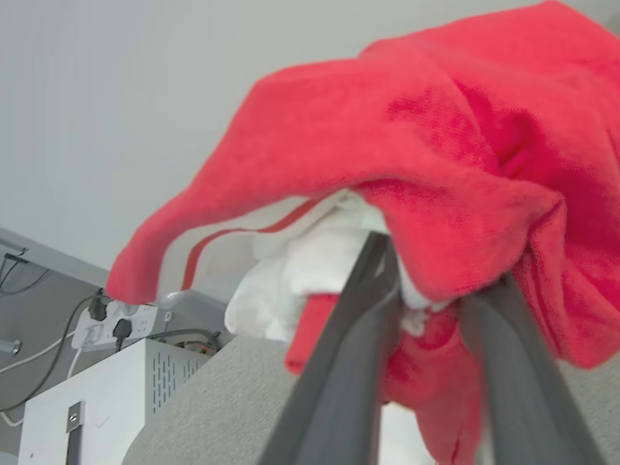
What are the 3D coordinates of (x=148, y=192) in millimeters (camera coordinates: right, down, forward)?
(-173, -45, 526)

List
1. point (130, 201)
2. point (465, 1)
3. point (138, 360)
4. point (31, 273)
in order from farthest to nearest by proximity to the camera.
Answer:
point (31, 273)
point (138, 360)
point (130, 201)
point (465, 1)

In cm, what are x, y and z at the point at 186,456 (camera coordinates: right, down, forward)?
(-9.7, 18.2, 40.1)

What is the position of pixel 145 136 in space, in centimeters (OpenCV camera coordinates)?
(-16.0, -9.7, 47.3)

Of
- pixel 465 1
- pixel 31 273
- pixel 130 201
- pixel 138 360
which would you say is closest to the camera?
pixel 465 1

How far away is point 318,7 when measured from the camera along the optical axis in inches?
16.34

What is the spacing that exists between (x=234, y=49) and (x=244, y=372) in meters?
0.294

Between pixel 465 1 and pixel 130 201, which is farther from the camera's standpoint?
pixel 130 201

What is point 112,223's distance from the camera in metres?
0.544

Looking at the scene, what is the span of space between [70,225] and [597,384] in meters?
0.520

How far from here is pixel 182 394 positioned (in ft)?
1.474

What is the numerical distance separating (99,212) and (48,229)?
0.051 meters

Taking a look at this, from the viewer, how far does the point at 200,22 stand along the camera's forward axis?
400 mm

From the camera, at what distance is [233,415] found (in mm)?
388

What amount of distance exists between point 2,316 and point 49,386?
13.26 inches

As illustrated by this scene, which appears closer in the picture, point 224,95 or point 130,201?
point 224,95

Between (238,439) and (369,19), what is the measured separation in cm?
40.5

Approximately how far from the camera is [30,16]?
364 mm

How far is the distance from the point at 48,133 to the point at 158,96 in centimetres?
9.9

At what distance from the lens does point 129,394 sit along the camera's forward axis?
735 millimetres

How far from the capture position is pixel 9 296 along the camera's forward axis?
135.9 centimetres

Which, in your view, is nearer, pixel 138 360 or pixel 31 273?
pixel 138 360

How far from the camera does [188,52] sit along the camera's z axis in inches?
16.44
